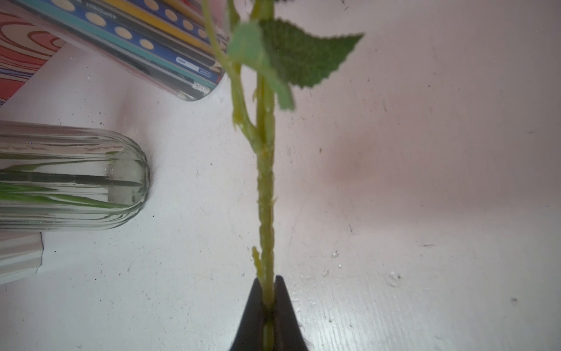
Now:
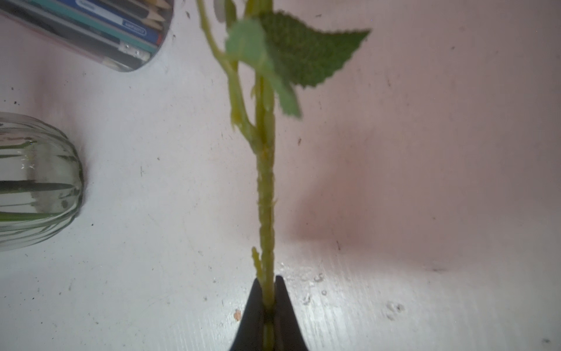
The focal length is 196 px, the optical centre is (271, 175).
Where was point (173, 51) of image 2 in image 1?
[228, 87]
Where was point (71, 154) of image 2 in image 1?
[143, 159]
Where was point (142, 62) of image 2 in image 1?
[204, 95]
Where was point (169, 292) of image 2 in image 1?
[213, 270]
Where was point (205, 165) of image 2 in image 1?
[248, 168]
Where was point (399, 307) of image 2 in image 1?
[399, 276]
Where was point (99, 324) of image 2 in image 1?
[151, 300]
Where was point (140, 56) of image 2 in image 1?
[204, 90]
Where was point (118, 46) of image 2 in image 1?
[192, 84]
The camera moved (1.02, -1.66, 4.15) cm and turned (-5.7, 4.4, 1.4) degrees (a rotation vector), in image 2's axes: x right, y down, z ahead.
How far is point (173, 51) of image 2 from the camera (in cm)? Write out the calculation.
Match in image 1: (228, 87)
Lens distortion: small, but non-square pixels can throw off triangulation
Estimated depth ~ 14.1 cm
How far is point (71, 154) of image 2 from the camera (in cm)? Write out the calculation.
Match in image 1: (143, 159)
Lens distortion: small
With the camera's turn undone = (143, 159) rotated by (5.7, -4.4, -1.4) degrees = (118, 141)
Parallax in x = 118 - 71 = 47 px
Pixels from centre = 118 - 271 = -153 px
Depth = (focal length * move right - pixels from centre * move ahead) / parallax = (196 * 1.02 - (-153) * 4.15) / 47 = (199.92 - (-634.95)) / 47 = 834.87 / 47 = 17.8 cm
